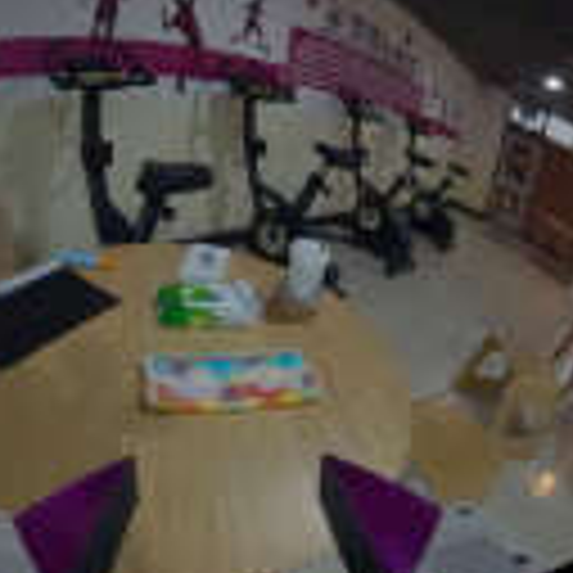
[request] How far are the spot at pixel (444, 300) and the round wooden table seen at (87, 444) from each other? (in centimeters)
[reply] 323.2 centimeters.
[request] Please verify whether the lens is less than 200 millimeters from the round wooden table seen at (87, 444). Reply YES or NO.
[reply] NO.
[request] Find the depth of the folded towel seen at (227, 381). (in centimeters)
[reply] 63.1 centimeters.
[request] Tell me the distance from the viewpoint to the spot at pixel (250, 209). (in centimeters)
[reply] 325.7 centimeters.
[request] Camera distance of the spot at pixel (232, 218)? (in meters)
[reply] 3.161 meters.
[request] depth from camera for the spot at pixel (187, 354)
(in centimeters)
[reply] 69.1 centimeters.
